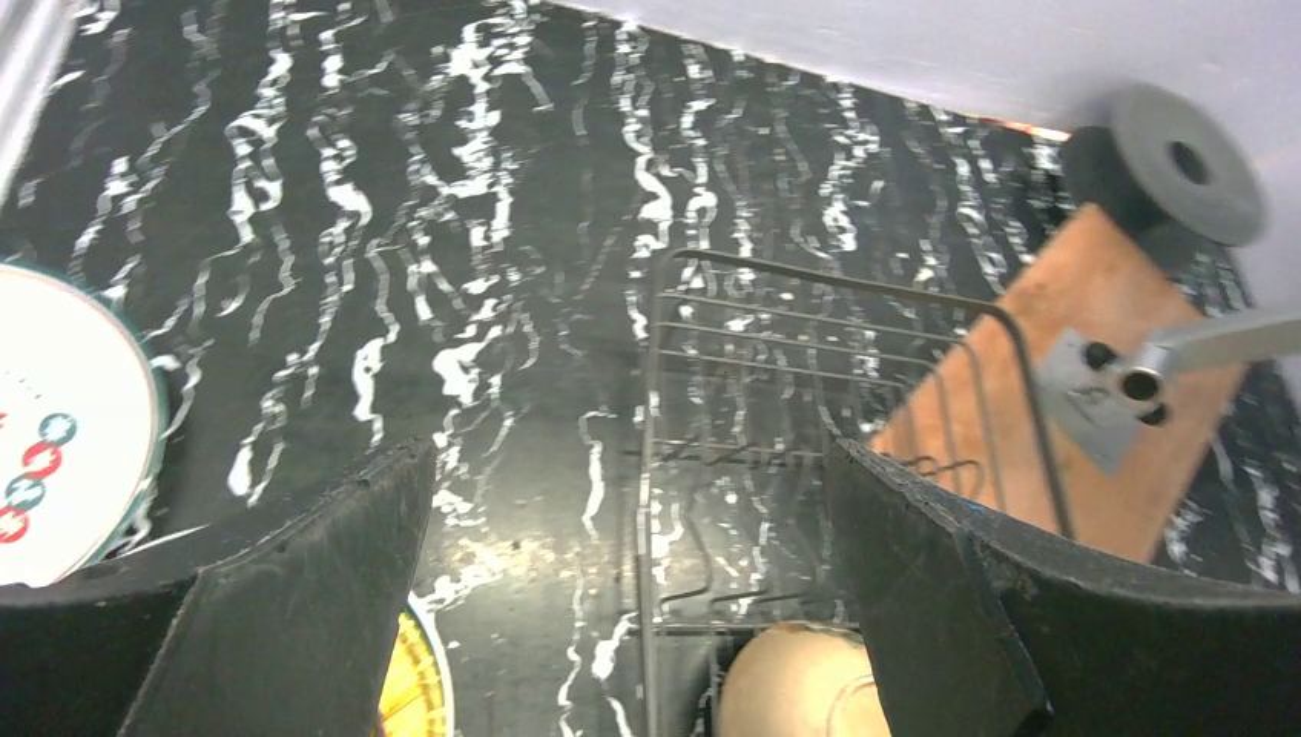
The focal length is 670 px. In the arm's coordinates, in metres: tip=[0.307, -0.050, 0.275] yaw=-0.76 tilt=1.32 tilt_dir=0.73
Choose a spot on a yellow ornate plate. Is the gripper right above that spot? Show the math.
Yellow ornate plate: at (418, 710)
Going straight down, the gripper lands at: (487, 588)
Gap right in the picture ≈ -0.031 m
Gap up in the picture ≈ -0.061 m
Picture right, in the arm's axes = (cos(yaw), sin(yaw)) = (cos(-0.76), sin(-0.76)) = (0.725, -0.689)
Picture up, in the arm's axes = (-sin(yaw), cos(yaw)) = (0.689, 0.725)
Move = gap right × picture right + gap up × picture up = -0.031 × (0.725, -0.689) + (-0.061) × (0.689, 0.725) = (-0.065, -0.023) m
Goal = tip + move = (0.307, -0.050) + (-0.065, -0.023) = (0.242, -0.073) m
Length of the move = √((-0.065)² + (-0.023)²) = 0.069 m
Lined up (within 0.02 m)? 0.069 ≥ 0.02, so no
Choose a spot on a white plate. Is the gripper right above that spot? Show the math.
White plate: at (79, 384)
Going straight down, the gripper lands at: (487, 588)
Gap right in the picture ≈ -0.219 m
Gap up in the picture ≈ 0.090 m
Picture right, in the arm's axes = (cos(yaw), sin(yaw)) = (cos(-0.76), sin(-0.76)) = (0.725, -0.689)
Picture up, in the arm's axes = (-sin(yaw), cos(yaw)) = (0.689, 0.725)
Move = gap right × picture right + gap up × picture up = -0.219 × (0.725, -0.689) + 0.090 × (0.689, 0.725) = (-0.097, 0.216) m
Goal = tip + move = (0.307, -0.050) + (-0.097, 0.216) = (0.210, 0.166) m
Length of the move = √((-0.097)² + 0.216²) = 0.237 m
Lined up (within 0.02 m)? 0.237 ≥ 0.02, so no
